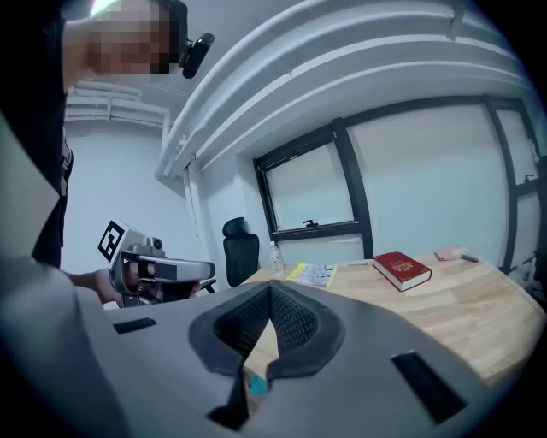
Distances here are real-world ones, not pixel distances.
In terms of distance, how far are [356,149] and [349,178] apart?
0.27m

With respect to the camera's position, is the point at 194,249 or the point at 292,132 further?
the point at 194,249

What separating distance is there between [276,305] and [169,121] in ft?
6.60

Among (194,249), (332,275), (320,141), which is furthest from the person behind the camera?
(194,249)

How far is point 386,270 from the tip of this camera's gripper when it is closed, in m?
0.66

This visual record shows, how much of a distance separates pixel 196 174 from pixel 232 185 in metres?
0.64

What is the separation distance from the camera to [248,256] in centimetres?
110.8

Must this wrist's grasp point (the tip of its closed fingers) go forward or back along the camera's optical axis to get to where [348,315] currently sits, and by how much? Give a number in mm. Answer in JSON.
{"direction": "back", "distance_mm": 55}

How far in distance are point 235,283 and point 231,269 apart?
0.496 feet

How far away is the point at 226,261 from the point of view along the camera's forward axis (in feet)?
4.18

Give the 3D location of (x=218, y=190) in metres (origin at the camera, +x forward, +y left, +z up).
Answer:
(1.411, 0.625, 0.297)

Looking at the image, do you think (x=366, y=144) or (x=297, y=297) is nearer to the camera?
(x=297, y=297)

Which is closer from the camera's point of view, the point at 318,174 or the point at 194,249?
the point at 318,174

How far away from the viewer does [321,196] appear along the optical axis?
111.8 centimetres

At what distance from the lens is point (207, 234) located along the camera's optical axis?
150.2cm

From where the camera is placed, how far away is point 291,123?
87.7 cm

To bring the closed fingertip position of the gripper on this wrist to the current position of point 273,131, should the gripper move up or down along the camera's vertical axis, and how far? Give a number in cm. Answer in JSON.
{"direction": "up", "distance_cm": 74.4}

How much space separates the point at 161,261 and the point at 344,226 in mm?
1147

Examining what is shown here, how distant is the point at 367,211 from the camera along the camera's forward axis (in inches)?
33.26

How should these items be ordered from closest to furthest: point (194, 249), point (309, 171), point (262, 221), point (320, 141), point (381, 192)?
point (381, 192) → point (320, 141) → point (309, 171) → point (262, 221) → point (194, 249)

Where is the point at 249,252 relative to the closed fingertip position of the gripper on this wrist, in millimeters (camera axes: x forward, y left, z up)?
(1000, 200, -272)

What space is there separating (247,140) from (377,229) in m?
1.36

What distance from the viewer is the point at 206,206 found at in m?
1.59

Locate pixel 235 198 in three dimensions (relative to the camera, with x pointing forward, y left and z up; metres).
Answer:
(1.253, 0.370, 0.171)

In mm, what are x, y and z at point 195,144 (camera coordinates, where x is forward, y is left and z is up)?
(1052, 751, 699)

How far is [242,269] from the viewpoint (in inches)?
44.47

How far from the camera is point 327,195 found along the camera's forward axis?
42.83 inches
